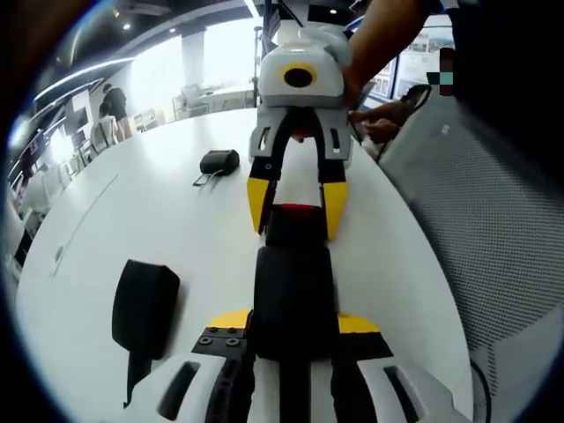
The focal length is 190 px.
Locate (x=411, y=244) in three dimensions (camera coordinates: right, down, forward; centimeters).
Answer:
(12.5, 2.0, 16.6)

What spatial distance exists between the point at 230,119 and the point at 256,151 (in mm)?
423

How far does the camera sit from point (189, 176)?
244 mm

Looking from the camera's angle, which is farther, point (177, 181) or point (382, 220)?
point (177, 181)

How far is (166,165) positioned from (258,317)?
1.064ft

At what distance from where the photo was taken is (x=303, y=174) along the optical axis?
9.60 inches

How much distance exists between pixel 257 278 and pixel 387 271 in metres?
0.11

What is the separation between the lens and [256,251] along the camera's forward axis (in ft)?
0.52

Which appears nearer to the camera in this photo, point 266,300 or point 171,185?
point 266,300

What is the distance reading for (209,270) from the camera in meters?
0.14

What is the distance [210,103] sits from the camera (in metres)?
1.60

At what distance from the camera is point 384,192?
22.5 cm

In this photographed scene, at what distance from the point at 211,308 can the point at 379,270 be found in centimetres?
14.0

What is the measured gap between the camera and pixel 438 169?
17.9 centimetres

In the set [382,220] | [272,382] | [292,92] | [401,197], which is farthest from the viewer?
[401,197]

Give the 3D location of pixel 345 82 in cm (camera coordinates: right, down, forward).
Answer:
(6.5, -17.0, 16.6)

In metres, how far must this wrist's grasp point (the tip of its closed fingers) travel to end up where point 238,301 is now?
0.04

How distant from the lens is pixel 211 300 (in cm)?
12.5

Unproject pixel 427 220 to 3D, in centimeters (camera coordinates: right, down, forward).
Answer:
(17.4, -0.6, 19.1)

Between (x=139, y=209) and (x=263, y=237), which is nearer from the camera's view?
(x=263, y=237)

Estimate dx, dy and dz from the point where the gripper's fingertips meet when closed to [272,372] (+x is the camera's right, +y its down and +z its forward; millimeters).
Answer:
(-15, 35, -24)

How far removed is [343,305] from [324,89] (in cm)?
18.0

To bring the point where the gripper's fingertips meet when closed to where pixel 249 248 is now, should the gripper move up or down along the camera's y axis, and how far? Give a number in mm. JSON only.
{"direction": "up", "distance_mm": 38}

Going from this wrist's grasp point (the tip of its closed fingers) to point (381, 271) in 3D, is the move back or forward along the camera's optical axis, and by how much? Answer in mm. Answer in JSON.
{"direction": "forward", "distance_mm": 29}

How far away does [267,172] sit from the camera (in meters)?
0.16

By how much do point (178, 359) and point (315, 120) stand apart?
21.2cm

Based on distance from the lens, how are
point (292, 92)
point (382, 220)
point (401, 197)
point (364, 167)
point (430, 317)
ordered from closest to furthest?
point (430, 317) < point (292, 92) < point (382, 220) < point (401, 197) < point (364, 167)
